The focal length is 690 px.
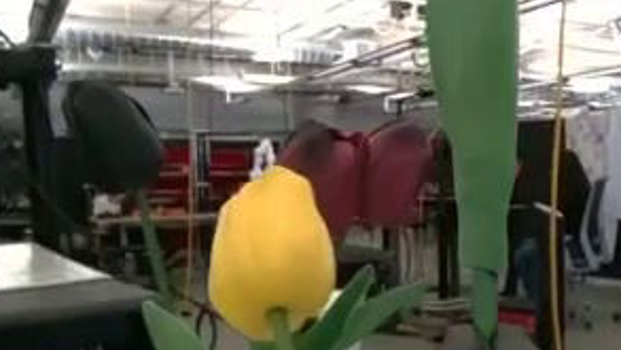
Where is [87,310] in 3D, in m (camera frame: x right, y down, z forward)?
(-0.273, 0.171, 0.893)

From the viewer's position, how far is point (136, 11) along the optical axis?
5.253 meters

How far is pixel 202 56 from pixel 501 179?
208.16 inches

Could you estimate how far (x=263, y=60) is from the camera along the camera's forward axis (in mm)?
5281

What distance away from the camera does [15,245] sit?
1.309 meters

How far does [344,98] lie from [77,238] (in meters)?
4.150

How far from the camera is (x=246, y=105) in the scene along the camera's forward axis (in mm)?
5322

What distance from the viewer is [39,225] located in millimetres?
1355

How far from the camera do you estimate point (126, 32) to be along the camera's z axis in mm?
5263

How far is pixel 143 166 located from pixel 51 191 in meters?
1.130

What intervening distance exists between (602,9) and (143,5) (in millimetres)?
3303

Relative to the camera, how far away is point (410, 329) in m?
4.619

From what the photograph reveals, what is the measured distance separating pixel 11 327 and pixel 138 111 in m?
0.638

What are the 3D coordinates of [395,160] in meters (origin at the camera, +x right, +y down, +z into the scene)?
(0.035, -0.006, 0.278)

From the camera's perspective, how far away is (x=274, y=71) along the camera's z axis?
17.415 feet

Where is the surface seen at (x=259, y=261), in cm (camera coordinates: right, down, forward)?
(-1.3, 2.3, 18.1)

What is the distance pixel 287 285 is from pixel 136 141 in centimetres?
13.5

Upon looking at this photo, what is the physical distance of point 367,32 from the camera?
5.271 meters
